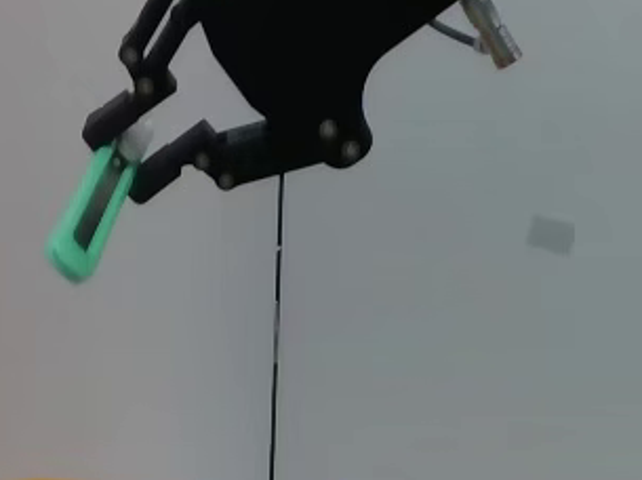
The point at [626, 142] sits 82 cm from the camera.
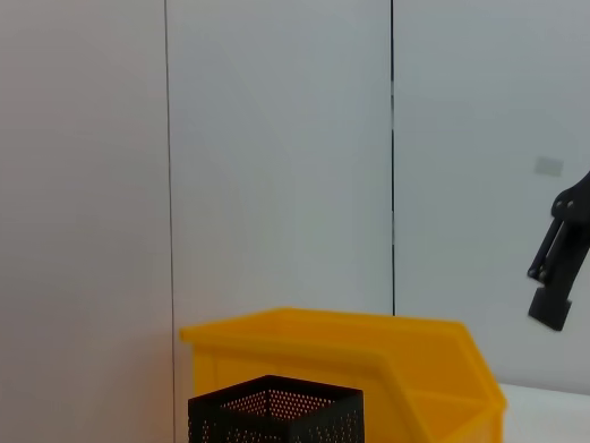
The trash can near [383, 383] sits 44 cm from the camera.
